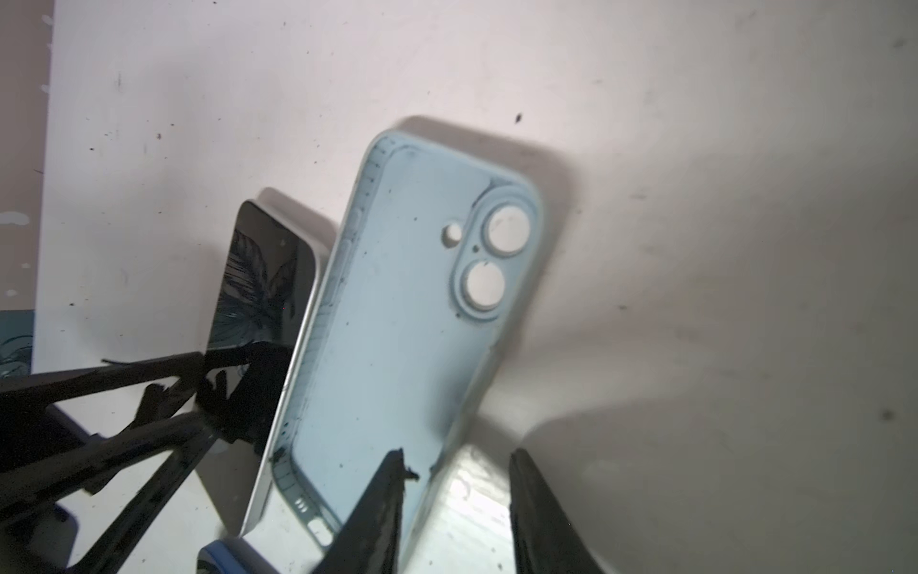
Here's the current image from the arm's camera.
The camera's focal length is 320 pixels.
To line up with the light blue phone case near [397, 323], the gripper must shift left.
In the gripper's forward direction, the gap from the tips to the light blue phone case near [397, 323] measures 4.1 cm.
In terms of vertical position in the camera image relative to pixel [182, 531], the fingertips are further up.
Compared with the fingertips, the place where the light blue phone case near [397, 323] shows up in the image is higher.
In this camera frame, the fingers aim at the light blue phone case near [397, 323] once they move up.
